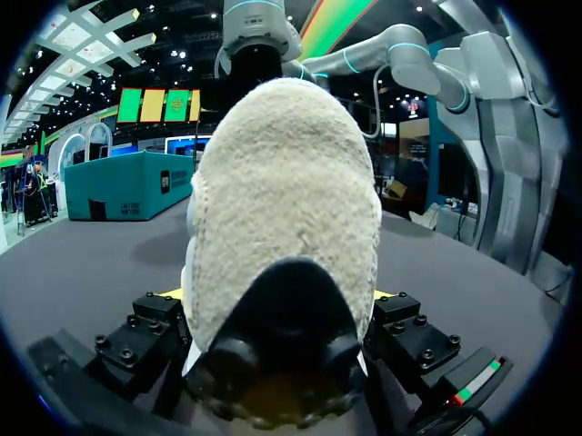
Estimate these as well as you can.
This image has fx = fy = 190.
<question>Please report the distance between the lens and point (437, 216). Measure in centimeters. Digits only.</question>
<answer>92.4</answer>
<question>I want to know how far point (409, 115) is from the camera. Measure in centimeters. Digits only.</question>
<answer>341.7</answer>
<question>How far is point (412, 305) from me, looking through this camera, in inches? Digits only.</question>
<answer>2.4</answer>
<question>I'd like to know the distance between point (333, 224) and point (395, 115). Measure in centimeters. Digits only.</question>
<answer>545.1</answer>
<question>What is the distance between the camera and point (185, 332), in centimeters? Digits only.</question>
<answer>6.8</answer>
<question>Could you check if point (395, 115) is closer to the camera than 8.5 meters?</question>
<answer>yes</answer>
